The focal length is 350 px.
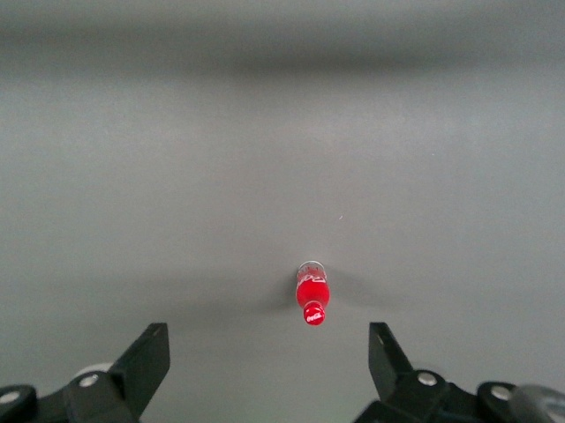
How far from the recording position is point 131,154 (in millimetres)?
613

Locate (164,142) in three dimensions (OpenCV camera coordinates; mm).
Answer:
(-214, -116, 609)

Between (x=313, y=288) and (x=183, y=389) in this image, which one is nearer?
(x=313, y=288)

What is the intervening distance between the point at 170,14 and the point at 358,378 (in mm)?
733

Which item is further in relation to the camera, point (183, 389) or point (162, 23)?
point (183, 389)

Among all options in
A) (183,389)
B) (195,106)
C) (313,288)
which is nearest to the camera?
(313,288)

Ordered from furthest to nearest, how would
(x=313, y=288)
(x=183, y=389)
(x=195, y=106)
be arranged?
(x=183, y=389), (x=195, y=106), (x=313, y=288)

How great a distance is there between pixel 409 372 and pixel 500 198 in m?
0.609

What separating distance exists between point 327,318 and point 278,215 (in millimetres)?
220

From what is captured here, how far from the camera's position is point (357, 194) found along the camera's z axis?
2.020 ft

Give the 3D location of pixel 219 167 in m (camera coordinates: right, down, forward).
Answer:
(-0.120, -0.072, 0.613)

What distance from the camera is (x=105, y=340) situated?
669mm

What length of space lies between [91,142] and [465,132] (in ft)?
2.106

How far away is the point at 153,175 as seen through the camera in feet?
2.024

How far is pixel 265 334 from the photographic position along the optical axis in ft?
2.144

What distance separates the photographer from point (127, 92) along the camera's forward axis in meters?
0.598

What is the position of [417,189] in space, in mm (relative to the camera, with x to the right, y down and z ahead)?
(225, -35, 610)

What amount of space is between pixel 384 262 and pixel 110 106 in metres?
0.550

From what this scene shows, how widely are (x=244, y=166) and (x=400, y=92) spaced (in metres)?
0.291

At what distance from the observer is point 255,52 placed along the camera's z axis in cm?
58.4

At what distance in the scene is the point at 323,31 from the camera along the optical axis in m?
0.579

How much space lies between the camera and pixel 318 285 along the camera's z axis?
0.553 meters
